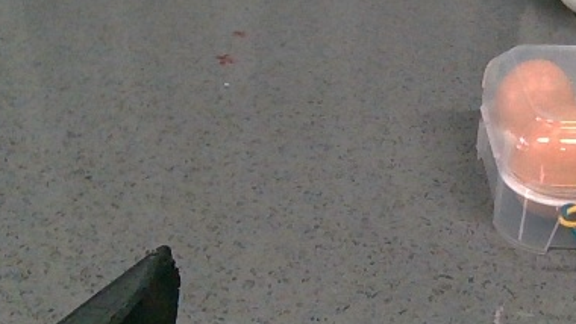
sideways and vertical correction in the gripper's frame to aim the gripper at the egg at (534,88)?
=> right 7.1 centimeters, down 5.4 centimeters
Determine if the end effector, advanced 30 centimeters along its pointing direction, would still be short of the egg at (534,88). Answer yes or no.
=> no
